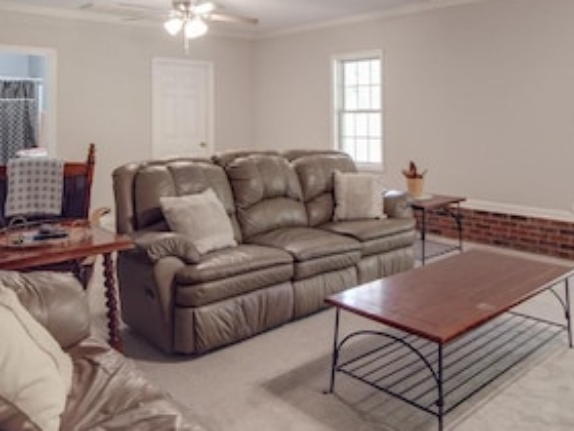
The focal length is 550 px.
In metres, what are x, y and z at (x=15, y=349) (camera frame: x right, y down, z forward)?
(-0.74, 0.35, 1.83)

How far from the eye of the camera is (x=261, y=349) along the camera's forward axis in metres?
3.34

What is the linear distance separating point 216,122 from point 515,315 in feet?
16.9

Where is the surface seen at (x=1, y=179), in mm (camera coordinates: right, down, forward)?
(-1779, -287, 3963)

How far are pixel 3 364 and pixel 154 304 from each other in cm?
158

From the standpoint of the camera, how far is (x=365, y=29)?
609cm

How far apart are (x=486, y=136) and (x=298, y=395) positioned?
3.29m

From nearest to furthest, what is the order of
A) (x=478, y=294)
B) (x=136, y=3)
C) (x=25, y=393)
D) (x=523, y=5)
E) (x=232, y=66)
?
(x=25, y=393), (x=478, y=294), (x=523, y=5), (x=136, y=3), (x=232, y=66)

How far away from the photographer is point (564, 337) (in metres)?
3.12

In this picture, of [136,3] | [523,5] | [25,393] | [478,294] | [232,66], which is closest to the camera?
[25,393]

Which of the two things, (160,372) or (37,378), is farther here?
(160,372)

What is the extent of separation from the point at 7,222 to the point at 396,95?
148 inches

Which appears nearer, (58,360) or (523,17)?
(58,360)

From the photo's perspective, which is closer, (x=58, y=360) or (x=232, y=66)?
(x=58, y=360)

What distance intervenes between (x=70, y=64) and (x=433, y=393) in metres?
5.48

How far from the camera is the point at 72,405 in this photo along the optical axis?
1985 millimetres

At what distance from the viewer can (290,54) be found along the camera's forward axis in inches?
285

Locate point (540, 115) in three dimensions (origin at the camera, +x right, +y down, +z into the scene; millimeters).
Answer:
(2284, -879, 4553)

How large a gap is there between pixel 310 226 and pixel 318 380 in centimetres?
155

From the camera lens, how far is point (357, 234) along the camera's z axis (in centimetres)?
396

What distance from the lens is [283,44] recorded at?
7.31 m

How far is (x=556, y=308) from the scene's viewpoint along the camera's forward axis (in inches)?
141

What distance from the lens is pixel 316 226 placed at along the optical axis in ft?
14.2
